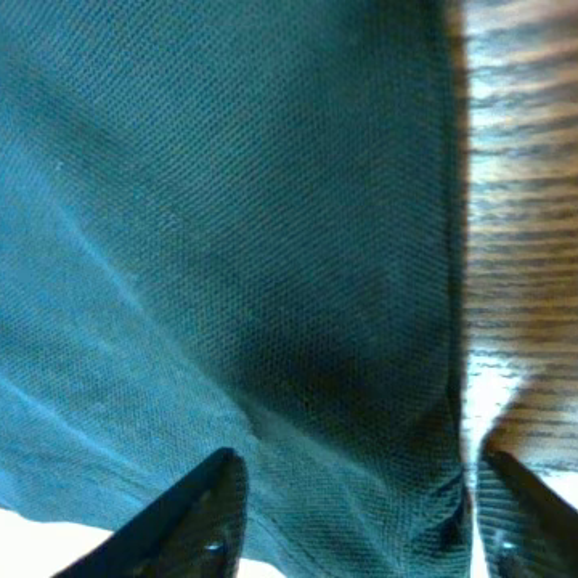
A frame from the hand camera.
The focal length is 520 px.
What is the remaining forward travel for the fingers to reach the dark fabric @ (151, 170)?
1.2 centimeters from the fingertips.

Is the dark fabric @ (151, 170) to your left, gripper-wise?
Yes

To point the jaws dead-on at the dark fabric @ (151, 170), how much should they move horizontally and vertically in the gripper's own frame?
Move 3.4 centimeters to the left and 5.3 centimeters up.

